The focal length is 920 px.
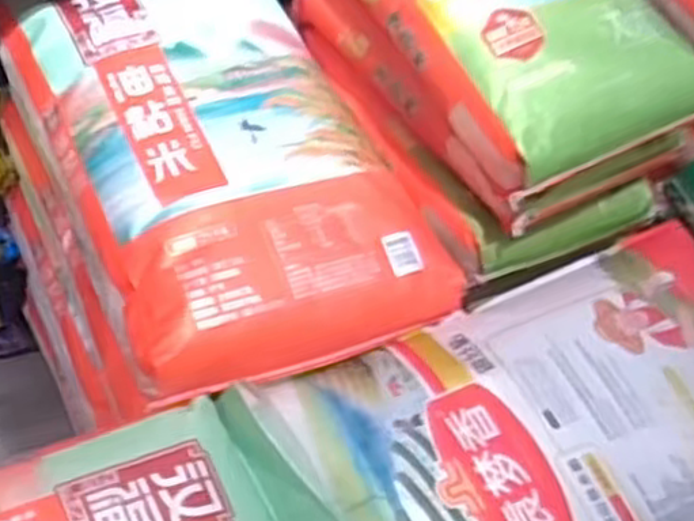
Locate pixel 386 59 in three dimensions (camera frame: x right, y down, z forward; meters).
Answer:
(0.041, -0.233, 1.140)

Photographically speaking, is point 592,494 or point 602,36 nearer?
point 592,494

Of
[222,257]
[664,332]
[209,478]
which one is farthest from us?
[664,332]

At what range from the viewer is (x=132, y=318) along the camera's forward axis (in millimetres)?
931

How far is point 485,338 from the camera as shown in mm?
1003

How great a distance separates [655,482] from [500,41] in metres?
0.479

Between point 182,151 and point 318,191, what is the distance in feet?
0.501

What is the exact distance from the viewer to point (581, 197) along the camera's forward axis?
1.114 m

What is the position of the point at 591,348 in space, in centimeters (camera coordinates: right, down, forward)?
(24.9, 9.5, 100.7)

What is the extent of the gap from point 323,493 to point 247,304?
0.670 ft

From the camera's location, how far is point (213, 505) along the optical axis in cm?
83.7

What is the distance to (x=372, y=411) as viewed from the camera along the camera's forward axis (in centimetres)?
93.6

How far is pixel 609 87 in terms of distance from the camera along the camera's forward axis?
107.2cm

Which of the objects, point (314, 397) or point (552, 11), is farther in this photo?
point (552, 11)

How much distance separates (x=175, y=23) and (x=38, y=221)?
1.067 feet

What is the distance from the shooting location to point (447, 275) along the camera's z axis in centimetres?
105.1

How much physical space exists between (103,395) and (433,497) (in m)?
0.425

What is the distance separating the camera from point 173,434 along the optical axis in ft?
2.910

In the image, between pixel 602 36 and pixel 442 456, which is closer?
pixel 442 456

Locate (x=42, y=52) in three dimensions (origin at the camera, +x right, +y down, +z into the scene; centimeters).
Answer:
(-36.3, -24.8, 108.7)

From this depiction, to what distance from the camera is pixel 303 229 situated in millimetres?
990

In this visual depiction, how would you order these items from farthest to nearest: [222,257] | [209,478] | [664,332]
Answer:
[664,332], [222,257], [209,478]

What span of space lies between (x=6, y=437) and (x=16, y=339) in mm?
184
